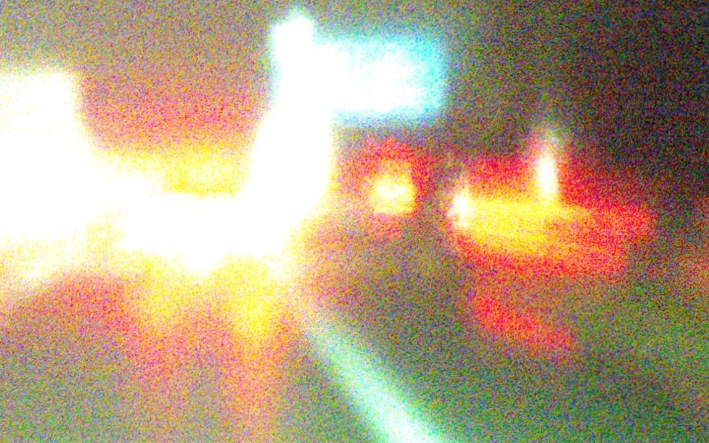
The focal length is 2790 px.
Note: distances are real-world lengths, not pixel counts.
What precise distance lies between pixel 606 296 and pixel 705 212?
8.94 feet

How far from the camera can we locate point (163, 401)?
152 ft

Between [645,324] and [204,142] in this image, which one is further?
[204,142]

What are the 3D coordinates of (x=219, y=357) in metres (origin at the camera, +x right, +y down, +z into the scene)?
(-2.23, 2.25, 46.31)

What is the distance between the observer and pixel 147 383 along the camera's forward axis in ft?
152

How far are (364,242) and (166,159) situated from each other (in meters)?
3.55

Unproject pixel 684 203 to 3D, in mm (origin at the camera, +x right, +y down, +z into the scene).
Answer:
(3310, -183, 28194)

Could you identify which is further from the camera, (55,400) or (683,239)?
(55,400)

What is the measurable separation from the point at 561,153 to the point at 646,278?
16.9 meters

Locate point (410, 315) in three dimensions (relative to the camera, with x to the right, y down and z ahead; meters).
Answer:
(0.92, 1.55, 46.27)

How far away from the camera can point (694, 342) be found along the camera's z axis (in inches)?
971

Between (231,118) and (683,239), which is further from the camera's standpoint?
(231,118)

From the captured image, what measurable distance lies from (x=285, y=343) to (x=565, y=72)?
21.2 ft

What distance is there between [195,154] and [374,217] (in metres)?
3.15

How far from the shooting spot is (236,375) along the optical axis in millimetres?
46287

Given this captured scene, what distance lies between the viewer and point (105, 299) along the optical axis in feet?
152

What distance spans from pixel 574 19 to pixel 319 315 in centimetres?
647

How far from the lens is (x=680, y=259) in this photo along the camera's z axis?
2857 cm

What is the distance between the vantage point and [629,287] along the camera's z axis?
29.8 metres

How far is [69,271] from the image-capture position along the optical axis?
151 feet

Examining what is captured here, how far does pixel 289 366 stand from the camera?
152 ft
